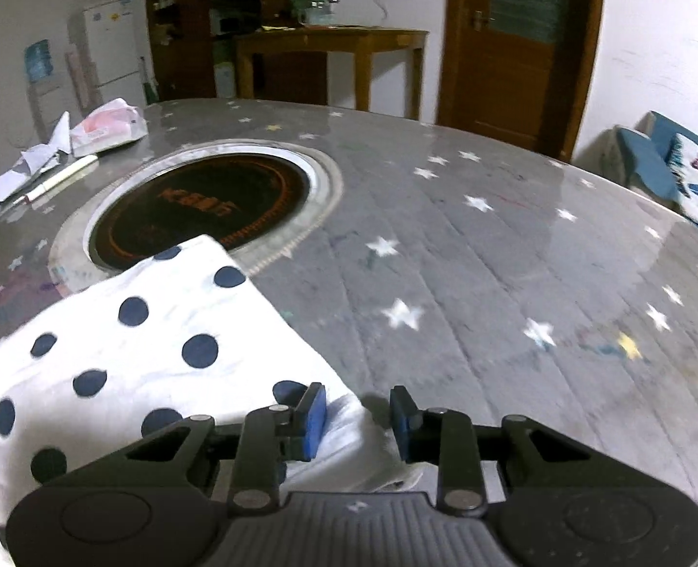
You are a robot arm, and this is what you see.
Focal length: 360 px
Input: i need the depth for the spot at pixel x=259, y=424
1) 8.8 centimetres
2) 5.4 centimetres
Output: 1) 8.8 centimetres
Input: How far is the spot at pixel x=650, y=218 from me, looking through this camera?
1) 8.4 centimetres
2) 16.6 centimetres
3) 4.3 centimetres
4) 32.8 centimetres
Output: 4) 32.8 centimetres
Input: What's the range from the camera to the spot at pixel x=508, y=90?
1) 283.4 centimetres
2) 187.3 centimetres
3) 123.8 centimetres
Output: 2) 187.3 centimetres
Input: Between the spot at pixel x=508, y=90 and the spot at pixel x=259, y=424, how far is it?
1) 240.5 centimetres
2) 117.3 centimetres
3) 57.2 centimetres
Output: 1) 240.5 centimetres
Input: I'm trying to figure out if the spot at pixel x=554, y=480 or the spot at pixel x=450, y=28 is closer to the camera. Which?
1) the spot at pixel x=554, y=480
2) the spot at pixel x=450, y=28
Output: 1) the spot at pixel x=554, y=480
Input: Relative to the camera, is the spot at pixel x=184, y=187 farther off than the spot at pixel x=627, y=335?
1) No
2) Yes
Output: 2) Yes
Input: So how far is the spot at pixel x=650, y=218 from the spot at pixel x=450, y=28?
1) 406.2 centimetres
2) 194.2 centimetres
3) 280.9 centimetres
Output: 2) 194.2 centimetres
